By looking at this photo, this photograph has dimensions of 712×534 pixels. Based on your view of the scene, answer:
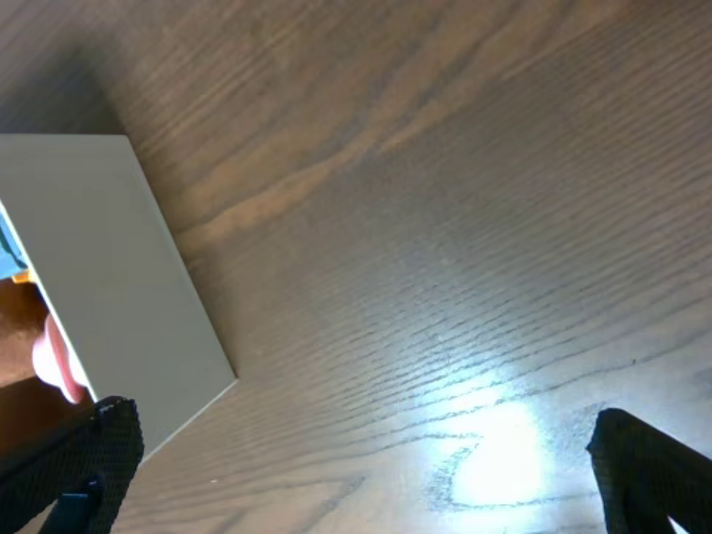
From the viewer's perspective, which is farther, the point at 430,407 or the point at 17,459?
the point at 430,407

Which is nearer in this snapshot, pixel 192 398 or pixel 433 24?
pixel 433 24

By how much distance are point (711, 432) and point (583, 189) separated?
0.484 ft

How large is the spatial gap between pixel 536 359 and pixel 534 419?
38mm

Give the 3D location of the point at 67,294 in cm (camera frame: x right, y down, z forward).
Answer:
(-14.8, 1.4, 24.8)

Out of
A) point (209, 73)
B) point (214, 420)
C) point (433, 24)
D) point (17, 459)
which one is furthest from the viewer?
point (214, 420)

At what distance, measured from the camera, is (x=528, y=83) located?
241mm

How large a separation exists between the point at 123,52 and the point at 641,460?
35.0 cm

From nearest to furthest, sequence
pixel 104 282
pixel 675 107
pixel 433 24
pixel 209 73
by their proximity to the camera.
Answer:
1. pixel 675 107
2. pixel 433 24
3. pixel 104 282
4. pixel 209 73

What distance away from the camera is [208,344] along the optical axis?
33.0 centimetres

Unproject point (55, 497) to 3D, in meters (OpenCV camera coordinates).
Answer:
(-0.045, 0.035, 0.073)

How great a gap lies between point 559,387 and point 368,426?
0.123 metres

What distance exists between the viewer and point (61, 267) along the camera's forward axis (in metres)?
0.251

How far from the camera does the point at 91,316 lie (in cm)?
25.6

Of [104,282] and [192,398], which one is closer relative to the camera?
[104,282]

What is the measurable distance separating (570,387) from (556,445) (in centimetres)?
3.8

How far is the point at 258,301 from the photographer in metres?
0.323

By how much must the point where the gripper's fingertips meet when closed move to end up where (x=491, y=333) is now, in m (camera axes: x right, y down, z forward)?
(0.078, 0.004, 0.182)

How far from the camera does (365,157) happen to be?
27.6cm

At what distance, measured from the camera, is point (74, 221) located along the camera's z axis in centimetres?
26.7

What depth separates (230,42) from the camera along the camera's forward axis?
0.286 metres

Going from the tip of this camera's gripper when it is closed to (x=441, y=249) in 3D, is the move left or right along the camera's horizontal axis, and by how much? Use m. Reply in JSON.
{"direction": "right", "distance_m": 0.048}

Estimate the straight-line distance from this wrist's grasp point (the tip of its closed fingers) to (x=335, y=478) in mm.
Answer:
268

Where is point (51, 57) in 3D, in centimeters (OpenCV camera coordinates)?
(-20.9, -14.4, 33.0)

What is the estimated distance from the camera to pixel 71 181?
27.4 cm

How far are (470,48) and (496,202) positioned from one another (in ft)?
0.265

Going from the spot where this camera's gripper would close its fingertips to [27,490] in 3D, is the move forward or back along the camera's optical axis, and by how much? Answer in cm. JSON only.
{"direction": "back", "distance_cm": 2.8}
